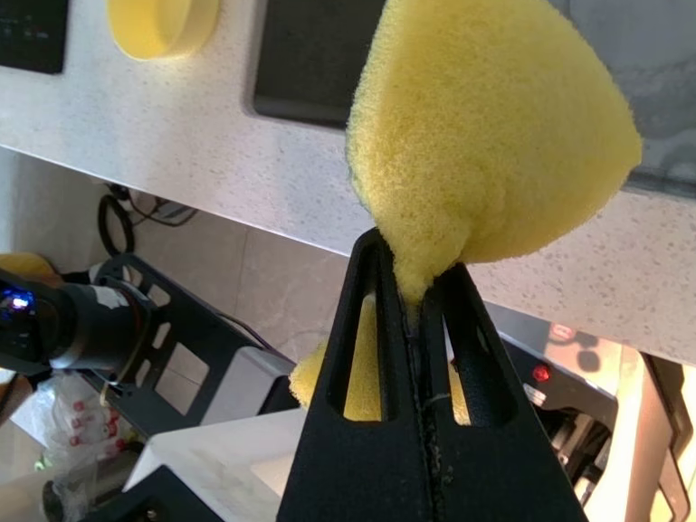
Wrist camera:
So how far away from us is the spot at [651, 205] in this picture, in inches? 14 in.
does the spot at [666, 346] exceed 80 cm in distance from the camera No.
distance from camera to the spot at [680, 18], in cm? 52 cm.
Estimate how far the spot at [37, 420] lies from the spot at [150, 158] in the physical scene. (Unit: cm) 174 cm.
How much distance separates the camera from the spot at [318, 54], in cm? 61 cm.
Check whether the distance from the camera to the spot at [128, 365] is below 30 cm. No.
